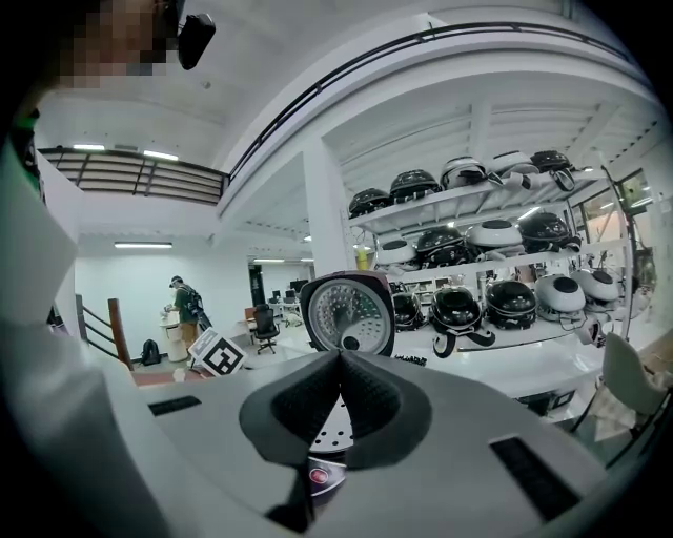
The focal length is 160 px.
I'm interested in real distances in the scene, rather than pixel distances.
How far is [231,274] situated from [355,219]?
4196mm

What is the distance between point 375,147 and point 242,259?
433.4cm

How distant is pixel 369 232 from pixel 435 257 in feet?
2.767

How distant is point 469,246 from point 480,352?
40.64 inches

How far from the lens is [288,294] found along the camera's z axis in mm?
5958

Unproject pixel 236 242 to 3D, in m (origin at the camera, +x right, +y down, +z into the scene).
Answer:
(-3.007, -0.939, 4.060)

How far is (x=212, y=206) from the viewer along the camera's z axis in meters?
2.472

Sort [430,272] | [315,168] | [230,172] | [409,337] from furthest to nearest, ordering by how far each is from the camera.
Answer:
[230,172], [315,168], [409,337], [430,272]

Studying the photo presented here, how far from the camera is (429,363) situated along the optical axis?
1212mm

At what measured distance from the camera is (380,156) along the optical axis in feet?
5.571

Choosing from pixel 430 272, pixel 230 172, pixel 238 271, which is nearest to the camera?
pixel 430 272

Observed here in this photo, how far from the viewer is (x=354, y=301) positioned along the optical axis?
15.62 inches

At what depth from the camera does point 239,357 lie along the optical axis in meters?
0.234

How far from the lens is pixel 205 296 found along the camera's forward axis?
127.65 inches

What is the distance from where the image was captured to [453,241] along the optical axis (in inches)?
30.97

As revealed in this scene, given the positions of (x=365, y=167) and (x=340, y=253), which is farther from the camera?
(x=365, y=167)

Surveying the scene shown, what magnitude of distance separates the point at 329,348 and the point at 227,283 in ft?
14.671

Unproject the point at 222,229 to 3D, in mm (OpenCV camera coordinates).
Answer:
(-2253, -864, 2573)

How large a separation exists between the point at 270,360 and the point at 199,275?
2.703 m

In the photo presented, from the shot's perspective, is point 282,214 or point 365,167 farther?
point 282,214

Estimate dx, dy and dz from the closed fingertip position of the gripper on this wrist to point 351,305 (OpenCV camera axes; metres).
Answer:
(0.036, 0.026, 0.298)

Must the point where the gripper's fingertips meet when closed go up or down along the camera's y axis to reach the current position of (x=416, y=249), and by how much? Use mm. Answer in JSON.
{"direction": "up", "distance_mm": 220}

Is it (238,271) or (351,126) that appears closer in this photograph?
(351,126)

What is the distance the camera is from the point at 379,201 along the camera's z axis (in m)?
1.022

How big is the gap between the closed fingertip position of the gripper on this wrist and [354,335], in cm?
33.4

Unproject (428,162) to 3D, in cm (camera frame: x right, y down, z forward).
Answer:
(123.5, -158.2, 179.3)

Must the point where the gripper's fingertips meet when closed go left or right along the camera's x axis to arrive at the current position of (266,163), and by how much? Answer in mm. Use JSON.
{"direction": "left", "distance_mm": 847}
